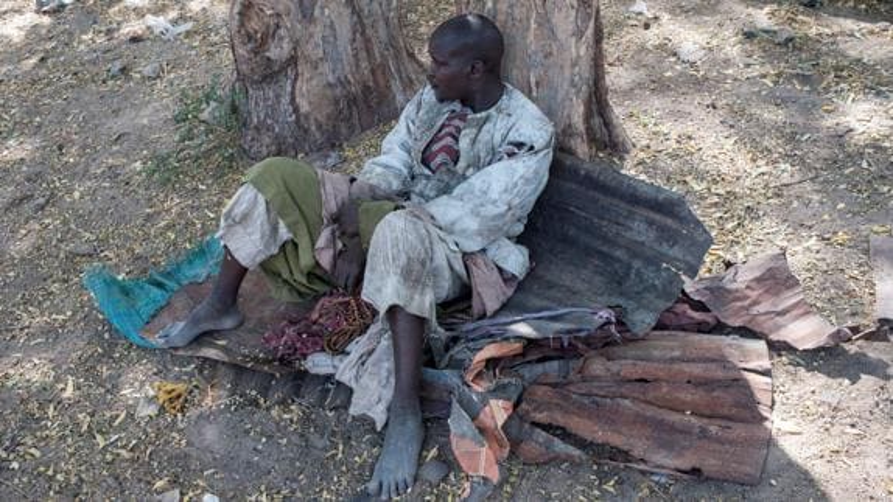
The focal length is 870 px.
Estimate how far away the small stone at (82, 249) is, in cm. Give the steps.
Edge pixels: (68, 250), (99, 248)
Actual span: about 14.5 cm
Span in the image = sqrt((99 - 68)^2 + (250 - 248)^2) = 31 px
Distance from the camera = focal length * actual span / span in the image = 870 * 14.5 / 31 = 406.9 cm
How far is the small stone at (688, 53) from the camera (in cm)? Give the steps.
Edge pixels: (675, 51), (705, 51)
Actual span: about 16.9 cm
Span in the image = 705 - 675 = 30 px
Distance from the camera = focal length * actual span / span in the image = 870 * 16.9 / 30 = 490.1 cm
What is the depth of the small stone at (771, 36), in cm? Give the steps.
Edge pixels: (742, 31), (795, 38)
Actual span: about 30.5 cm
Span in the image = sqrt((795 - 742)^2 + (38 - 31)^2) = 53 px
Distance from the camera = focal length * actual span / span in the image = 870 * 30.5 / 53 = 500.7 cm
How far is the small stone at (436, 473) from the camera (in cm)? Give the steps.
Edge pixels: (419, 471), (449, 471)
Actual span: about 9.9 cm
Span in the image = 449 - 419 = 30 px
Distance from the camera = focal length * actual span / span in the image = 870 * 9.9 / 30 = 287.1 cm
